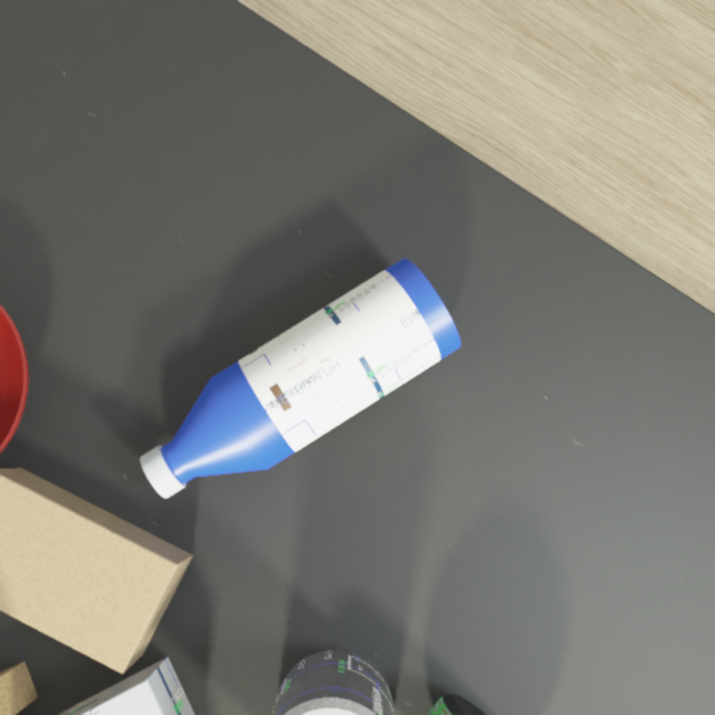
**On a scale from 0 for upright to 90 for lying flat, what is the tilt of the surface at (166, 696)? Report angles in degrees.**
0 degrees

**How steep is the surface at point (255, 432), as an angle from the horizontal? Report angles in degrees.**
23 degrees

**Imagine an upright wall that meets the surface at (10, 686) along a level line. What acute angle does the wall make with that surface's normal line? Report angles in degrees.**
90 degrees

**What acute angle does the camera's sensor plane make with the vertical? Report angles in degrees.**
83 degrees

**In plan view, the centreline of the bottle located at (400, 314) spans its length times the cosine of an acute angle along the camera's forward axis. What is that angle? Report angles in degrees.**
56 degrees

